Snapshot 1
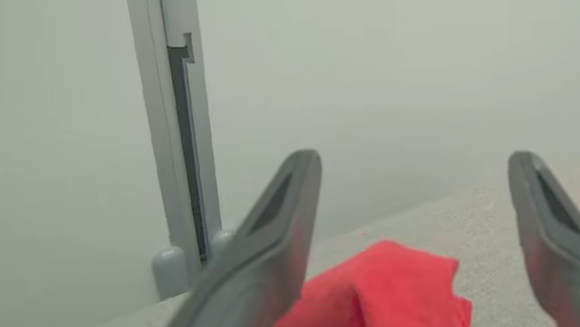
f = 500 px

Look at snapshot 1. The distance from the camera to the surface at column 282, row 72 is 25.3 inches.
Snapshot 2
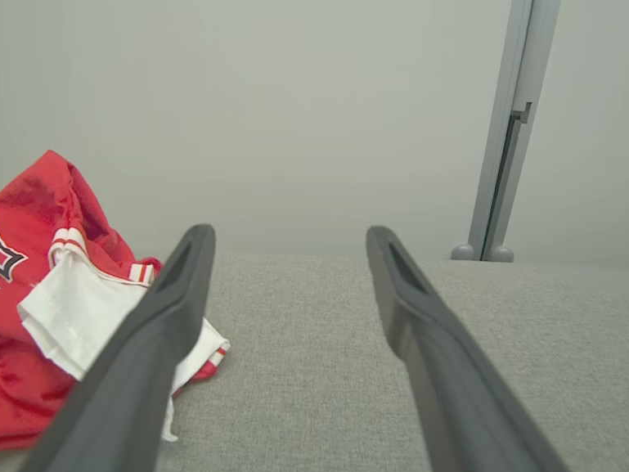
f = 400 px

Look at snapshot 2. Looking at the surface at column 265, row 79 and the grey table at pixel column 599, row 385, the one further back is the surface at column 265, row 79.
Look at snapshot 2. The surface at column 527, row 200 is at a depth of 28.0 inches.
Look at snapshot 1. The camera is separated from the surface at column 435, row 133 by 30.6 inches.
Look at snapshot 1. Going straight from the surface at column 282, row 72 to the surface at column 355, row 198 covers 9.2 inches.
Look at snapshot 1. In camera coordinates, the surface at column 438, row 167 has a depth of 31.7 inches.
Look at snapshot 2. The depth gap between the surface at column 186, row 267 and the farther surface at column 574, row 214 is 24.7 inches.
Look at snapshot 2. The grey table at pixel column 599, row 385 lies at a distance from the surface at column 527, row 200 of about 19.4 inches.
